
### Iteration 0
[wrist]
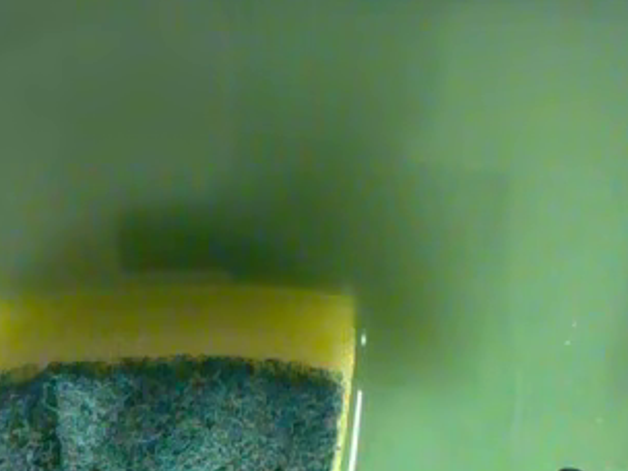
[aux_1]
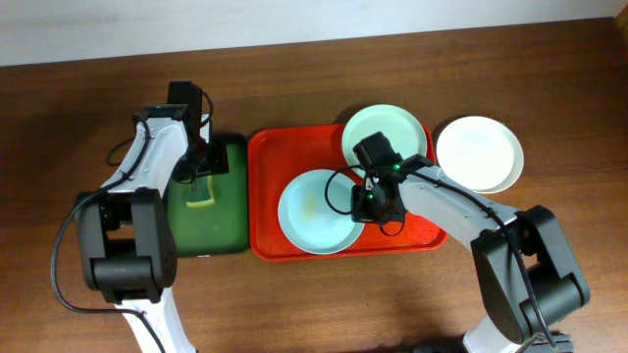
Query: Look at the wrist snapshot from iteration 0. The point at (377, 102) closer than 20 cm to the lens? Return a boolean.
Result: true

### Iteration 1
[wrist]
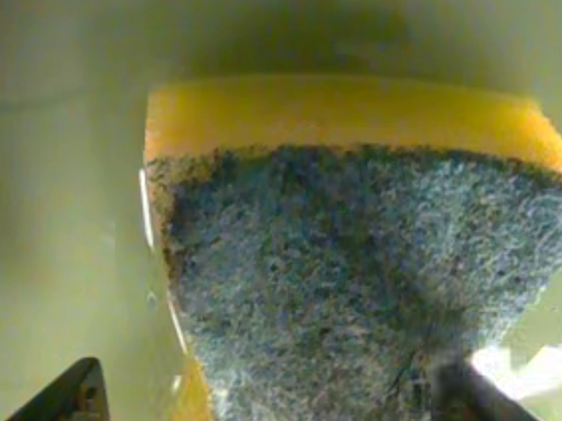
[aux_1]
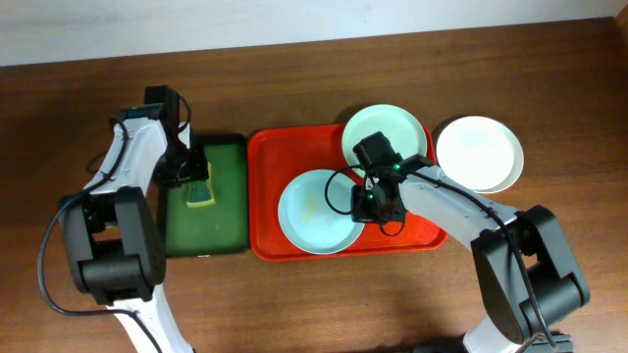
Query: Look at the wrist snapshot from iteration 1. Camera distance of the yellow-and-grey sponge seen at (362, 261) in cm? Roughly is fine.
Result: I'd estimate 8 cm.
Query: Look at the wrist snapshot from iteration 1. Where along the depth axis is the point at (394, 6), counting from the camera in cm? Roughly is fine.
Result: It's about 9 cm away.
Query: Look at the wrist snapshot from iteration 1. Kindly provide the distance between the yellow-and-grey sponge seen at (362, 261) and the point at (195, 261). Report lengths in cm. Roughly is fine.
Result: ~2 cm
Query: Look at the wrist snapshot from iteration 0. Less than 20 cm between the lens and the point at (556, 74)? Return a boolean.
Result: true
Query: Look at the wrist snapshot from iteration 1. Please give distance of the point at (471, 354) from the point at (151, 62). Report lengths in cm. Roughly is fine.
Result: The distance is about 6 cm.
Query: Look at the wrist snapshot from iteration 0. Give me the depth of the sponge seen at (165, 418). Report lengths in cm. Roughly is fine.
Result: Estimated at 9 cm.
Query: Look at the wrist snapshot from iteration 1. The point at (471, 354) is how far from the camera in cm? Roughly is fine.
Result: Roughly 9 cm from the viewpoint.
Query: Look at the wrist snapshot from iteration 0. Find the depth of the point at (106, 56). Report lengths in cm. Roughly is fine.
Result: It's 9 cm away.
